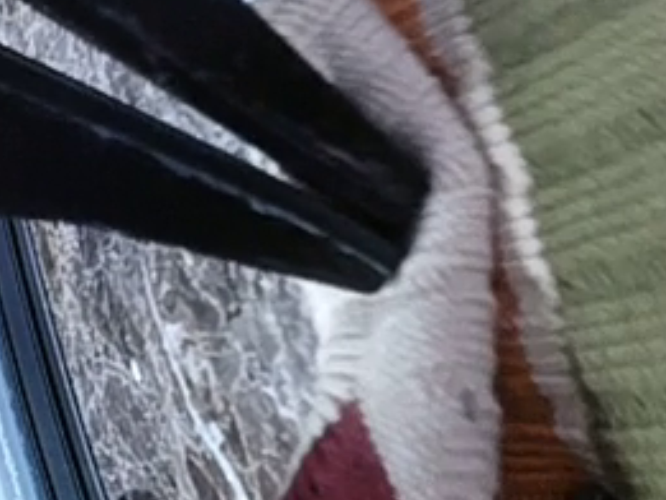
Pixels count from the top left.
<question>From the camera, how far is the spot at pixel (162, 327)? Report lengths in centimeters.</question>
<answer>16.9 centimetres.</answer>
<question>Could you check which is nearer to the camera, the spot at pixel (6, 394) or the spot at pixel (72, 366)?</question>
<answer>The spot at pixel (72, 366).</answer>
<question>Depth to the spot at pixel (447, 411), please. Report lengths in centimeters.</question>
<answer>8.5 centimetres.</answer>
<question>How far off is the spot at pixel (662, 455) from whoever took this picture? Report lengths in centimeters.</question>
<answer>7.7 centimetres.</answer>
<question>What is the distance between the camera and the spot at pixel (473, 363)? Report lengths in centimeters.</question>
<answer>8.6 centimetres.</answer>
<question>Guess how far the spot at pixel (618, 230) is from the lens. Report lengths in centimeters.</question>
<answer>7.8 centimetres.</answer>
